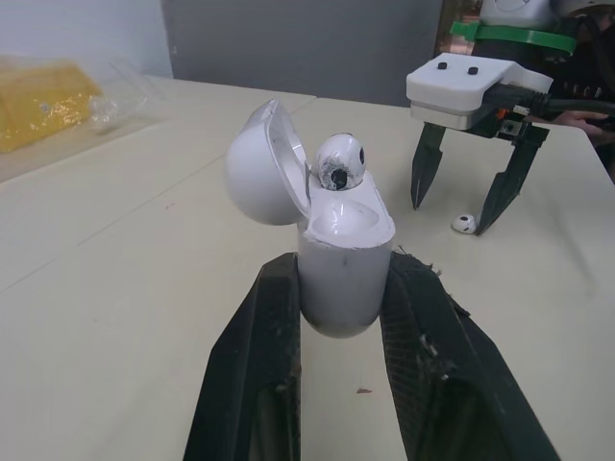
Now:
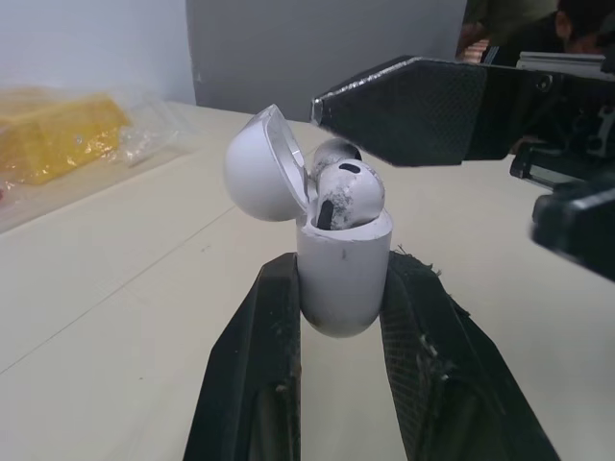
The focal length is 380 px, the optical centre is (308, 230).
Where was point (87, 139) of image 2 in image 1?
[51, 105]
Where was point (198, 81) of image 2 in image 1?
[174, 52]
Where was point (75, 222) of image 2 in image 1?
[37, 187]
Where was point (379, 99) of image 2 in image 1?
moved
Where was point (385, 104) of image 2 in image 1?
moved
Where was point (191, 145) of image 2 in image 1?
[163, 115]
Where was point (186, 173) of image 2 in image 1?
[156, 142]
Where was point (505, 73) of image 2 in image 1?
moved
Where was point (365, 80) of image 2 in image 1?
moved
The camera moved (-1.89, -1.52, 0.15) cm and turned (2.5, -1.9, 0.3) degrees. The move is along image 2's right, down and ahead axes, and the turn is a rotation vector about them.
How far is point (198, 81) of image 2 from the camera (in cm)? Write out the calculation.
Match in image 1: (174, 52)
Lens distortion: small
With the camera's turn undone = (174, 52) rotated by (-2.5, 1.9, -0.3) degrees = (190, 74)
Parallax in x = 190 - 198 = -8 px, too small to triangulate
Estimated depth: about 81.0 cm
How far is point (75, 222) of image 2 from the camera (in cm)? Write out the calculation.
Match in image 1: (37, 187)
Lens distortion: small
With the camera's turn undone = (37, 187) rotated by (-2.5, 1.9, -0.3) degrees = (56, 206)
Parallax in x = 56 - 75 = -19 px
Pixels from centre = 56 - 308 = -252 px
Depth = (focal length * move right - pixels from centre * move ahead) / parallax = (380 * (-1.89) - (-252) * 0.15) / (-19) = (-718.2 - (-37.8)) / (-19) = -680.4 / (-19) = 35.8 cm
